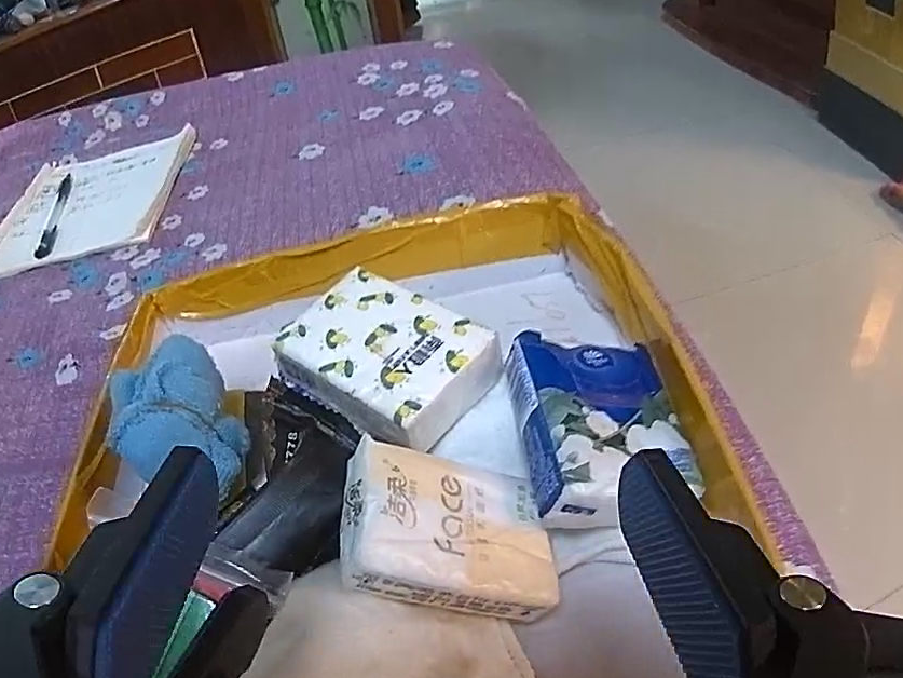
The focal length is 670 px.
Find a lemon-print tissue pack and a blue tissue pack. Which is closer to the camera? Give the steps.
Lemon-print tissue pack: pixel (386, 353), depth ≈ 23.9 cm
Blue tissue pack: pixel (590, 409), depth ≈ 21.1 cm
Compare the depths: 21.1 < 23.9
Closer: blue tissue pack
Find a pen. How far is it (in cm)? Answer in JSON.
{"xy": [53, 222], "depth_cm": 50.7}
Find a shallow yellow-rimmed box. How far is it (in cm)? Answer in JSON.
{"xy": [360, 244], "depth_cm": 32.5}
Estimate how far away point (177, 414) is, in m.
0.221
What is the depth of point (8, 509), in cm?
27.1
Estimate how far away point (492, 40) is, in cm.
299.2
